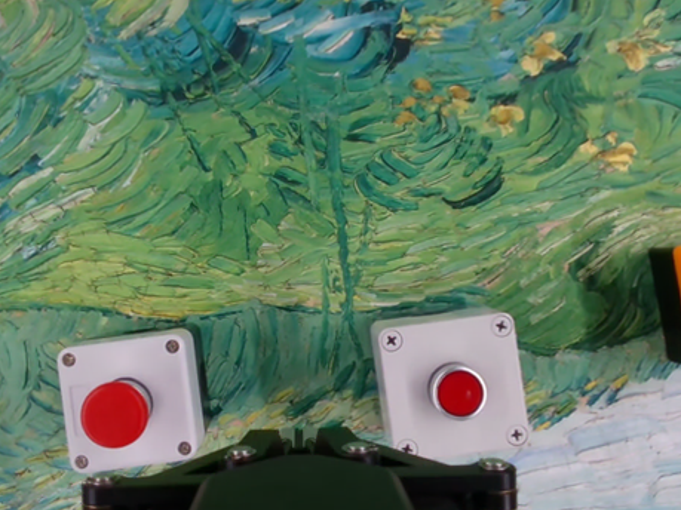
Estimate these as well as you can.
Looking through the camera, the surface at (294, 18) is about 17.5 inches away.
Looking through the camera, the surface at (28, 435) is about 17.0 inches away.
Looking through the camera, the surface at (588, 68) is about 17.9 inches away.
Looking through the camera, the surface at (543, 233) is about 17.8 inches away.
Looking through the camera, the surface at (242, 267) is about 17.3 inches away.
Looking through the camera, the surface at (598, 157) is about 17.9 inches away.
